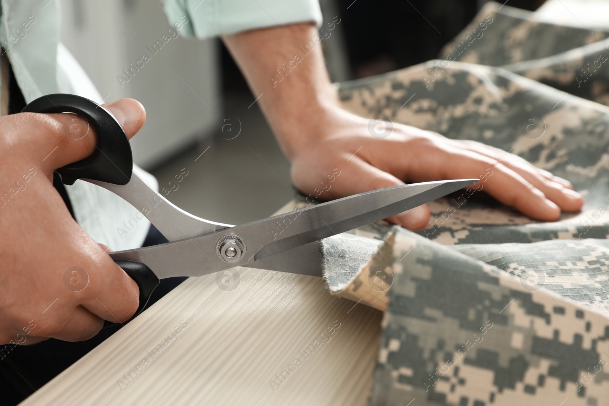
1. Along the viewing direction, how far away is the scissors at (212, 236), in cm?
31.8 centimeters
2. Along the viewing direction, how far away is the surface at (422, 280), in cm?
26.0 centimeters
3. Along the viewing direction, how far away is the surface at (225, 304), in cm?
30.7 centimeters
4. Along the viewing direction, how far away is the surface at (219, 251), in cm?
31.8 centimeters
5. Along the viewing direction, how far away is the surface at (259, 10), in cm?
44.0 centimeters
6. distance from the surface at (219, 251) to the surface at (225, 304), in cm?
2.9 centimeters
